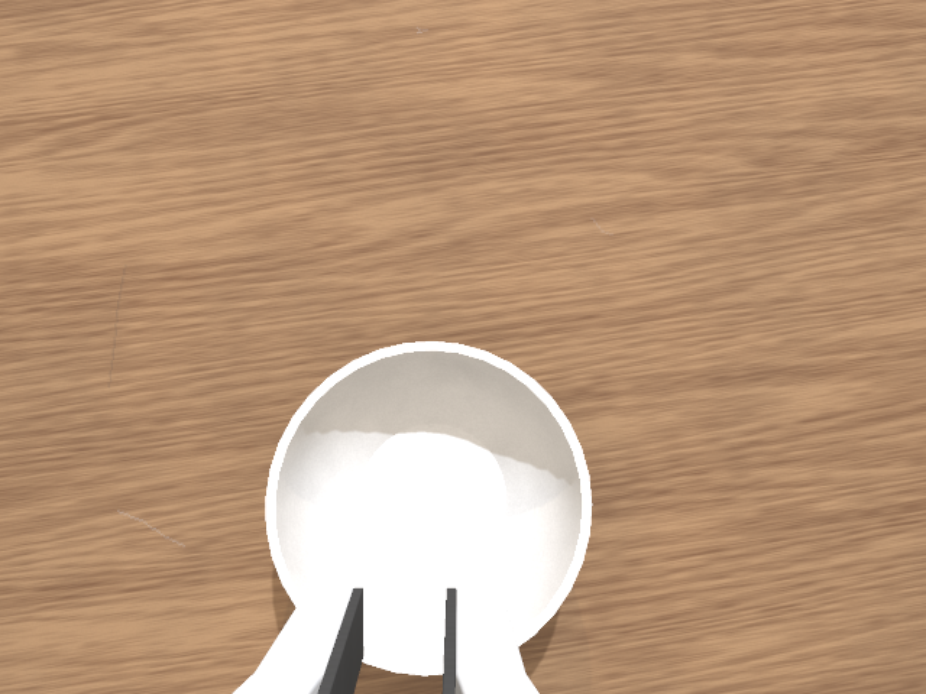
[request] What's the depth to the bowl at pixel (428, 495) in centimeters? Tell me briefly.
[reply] I'd estimate 24.3 cm.
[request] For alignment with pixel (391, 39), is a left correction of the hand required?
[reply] Yep.
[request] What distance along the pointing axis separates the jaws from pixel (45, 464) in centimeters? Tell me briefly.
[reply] Approximately 11.5 cm.
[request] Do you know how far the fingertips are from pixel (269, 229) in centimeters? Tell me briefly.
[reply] Something like 17.4 cm.
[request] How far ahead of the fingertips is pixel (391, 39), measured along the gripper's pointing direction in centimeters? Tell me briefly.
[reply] Something like 16.1 cm.
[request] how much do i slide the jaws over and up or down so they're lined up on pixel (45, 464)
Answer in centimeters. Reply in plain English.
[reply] Needs 13.7 cm left and 0.0 cm up to point at pixel (45, 464).
